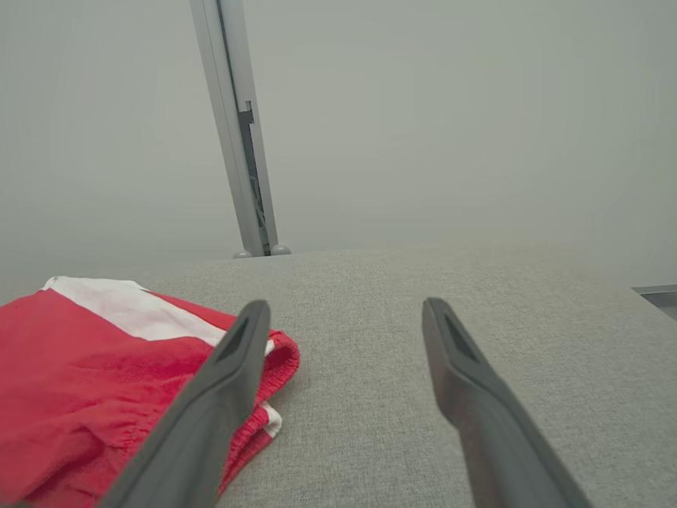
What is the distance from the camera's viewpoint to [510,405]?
70 millimetres

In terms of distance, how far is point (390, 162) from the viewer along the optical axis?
68.9 cm

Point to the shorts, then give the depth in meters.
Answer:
[64,377], 0.202 meters

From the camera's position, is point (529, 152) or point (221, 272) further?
point (529, 152)

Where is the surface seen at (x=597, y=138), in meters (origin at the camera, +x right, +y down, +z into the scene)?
(0.462, -0.207, 0.679)

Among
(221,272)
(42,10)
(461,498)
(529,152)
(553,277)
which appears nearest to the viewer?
(461,498)

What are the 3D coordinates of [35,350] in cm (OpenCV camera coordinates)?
(-18.8, 6.0, 22.8)

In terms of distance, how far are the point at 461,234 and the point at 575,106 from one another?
28.7cm

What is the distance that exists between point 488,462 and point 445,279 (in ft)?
1.01

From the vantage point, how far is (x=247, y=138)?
664 mm

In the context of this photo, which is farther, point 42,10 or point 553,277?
point 42,10

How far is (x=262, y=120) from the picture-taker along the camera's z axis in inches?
25.65

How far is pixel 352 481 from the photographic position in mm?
181

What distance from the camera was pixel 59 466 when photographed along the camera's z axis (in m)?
0.16

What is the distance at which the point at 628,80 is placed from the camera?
0.64 metres

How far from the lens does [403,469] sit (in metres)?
0.19

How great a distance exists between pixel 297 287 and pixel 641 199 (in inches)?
29.45

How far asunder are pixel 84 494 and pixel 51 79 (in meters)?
0.67
